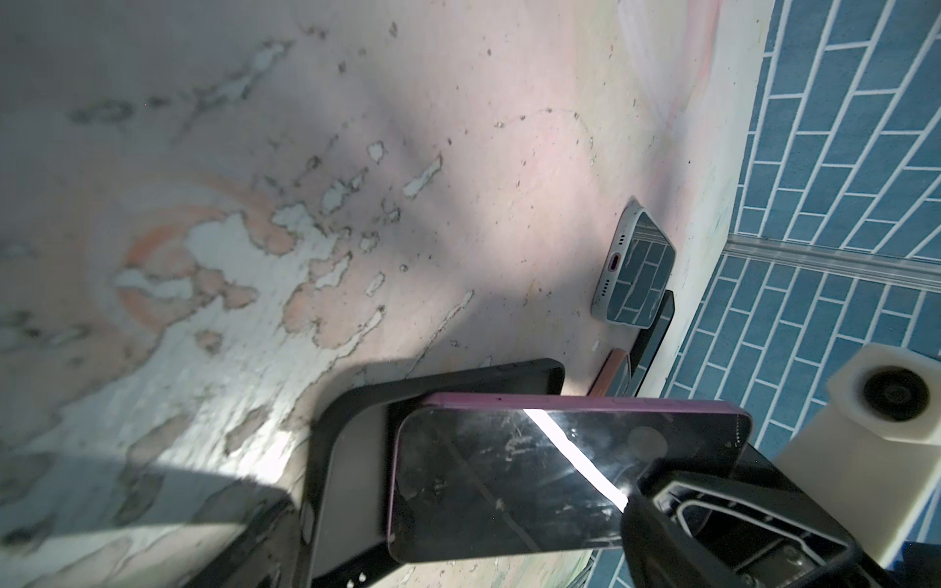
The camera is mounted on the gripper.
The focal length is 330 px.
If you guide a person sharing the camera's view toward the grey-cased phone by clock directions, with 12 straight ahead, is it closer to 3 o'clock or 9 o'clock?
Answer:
3 o'clock
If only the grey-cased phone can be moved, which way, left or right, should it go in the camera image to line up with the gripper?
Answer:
left
